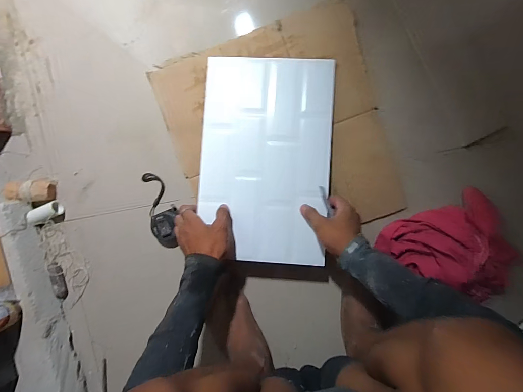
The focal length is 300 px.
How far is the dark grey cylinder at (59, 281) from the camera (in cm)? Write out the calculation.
Opposite edges: (53, 262), (62, 300)
Real size ≈ 8.6 cm
Size in pixels = sqrt((62 - 53)^2 + (300 - 262)^2) = 39 px
Depth = focal length * real size / size in pixels = 300 * 8.6 / 39 = 66.2 cm
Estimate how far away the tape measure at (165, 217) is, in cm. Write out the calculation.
Opposite edges: (156, 175), (168, 248)
Real size ≈ 16.2 cm
Size in pixels = sqrt((168 - 156)^2 + (248 - 175)^2) = 74 px
Depth = focal length * real size / size in pixels = 300 * 16.2 / 74 = 65.7 cm
